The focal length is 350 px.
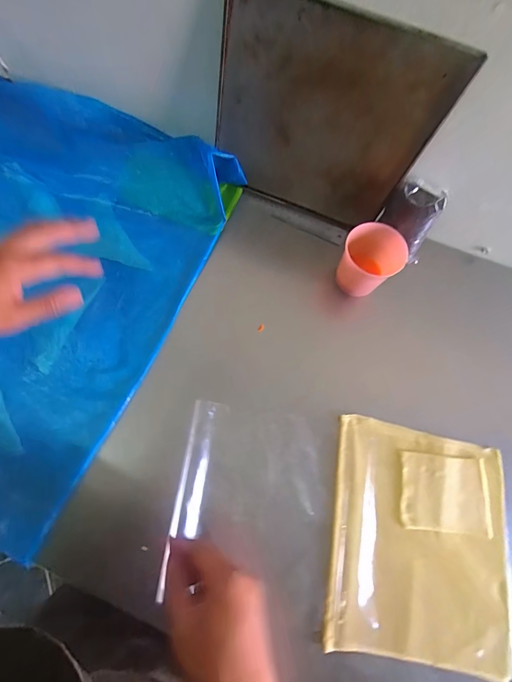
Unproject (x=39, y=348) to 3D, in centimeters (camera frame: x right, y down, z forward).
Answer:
(-28.6, 0.8, 44.5)

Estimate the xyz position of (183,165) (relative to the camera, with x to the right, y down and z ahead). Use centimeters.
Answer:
(-11.1, -26.7, 50.4)

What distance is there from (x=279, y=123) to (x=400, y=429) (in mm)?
412

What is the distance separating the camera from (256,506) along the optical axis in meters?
0.431

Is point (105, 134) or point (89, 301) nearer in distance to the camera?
point (89, 301)

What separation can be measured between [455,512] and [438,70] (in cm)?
47.6

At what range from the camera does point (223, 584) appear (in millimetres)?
301

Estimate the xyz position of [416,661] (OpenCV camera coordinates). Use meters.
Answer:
(0.167, 0.333, 0.400)

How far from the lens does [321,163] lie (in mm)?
447

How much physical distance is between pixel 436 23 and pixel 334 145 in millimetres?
144

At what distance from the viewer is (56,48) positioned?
18.36 inches

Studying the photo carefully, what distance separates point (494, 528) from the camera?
43.4 centimetres

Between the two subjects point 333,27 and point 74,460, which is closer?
point 333,27

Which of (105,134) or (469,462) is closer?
(469,462)

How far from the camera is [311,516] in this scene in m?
0.429

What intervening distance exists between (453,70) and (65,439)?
0.578 meters

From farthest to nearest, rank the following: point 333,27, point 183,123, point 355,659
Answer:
point 183,123 > point 355,659 > point 333,27

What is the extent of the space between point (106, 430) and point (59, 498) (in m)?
0.088

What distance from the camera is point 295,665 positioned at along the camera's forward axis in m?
0.387

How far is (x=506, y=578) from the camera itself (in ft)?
1.385

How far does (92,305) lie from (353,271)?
360 mm

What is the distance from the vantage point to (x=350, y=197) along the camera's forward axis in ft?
1.593

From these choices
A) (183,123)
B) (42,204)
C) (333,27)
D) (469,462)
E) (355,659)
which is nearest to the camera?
(333,27)
